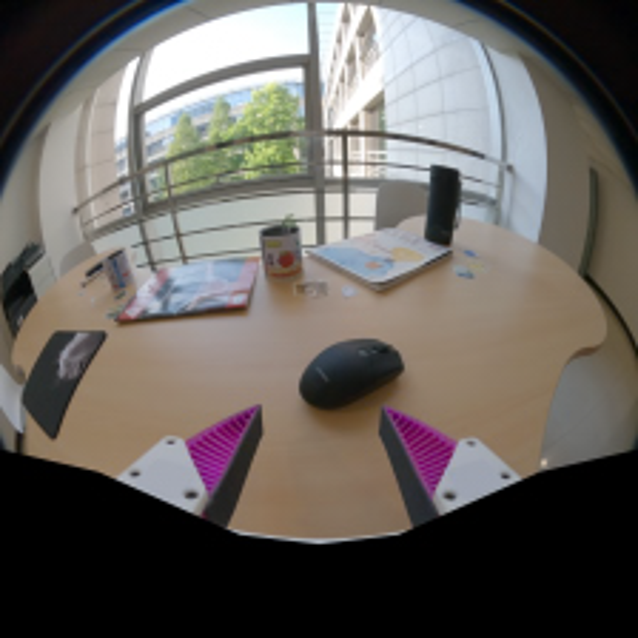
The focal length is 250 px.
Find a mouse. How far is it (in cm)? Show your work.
Location: (340, 374)
Opposite edges: (336, 346), (360, 395)
Size in the image = sqrt((360 - 336)^2 + (395 - 346)^2) = 55 px
Physical size: about 5.2 cm
Depth = focal length * physical size / size in the image = 250 * 5.2 / 55 = 23.6 cm
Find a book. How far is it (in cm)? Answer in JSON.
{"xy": [215, 283], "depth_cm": 43.2}
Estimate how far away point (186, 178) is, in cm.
144.4
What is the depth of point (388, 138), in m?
1.271
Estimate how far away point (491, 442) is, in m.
0.175
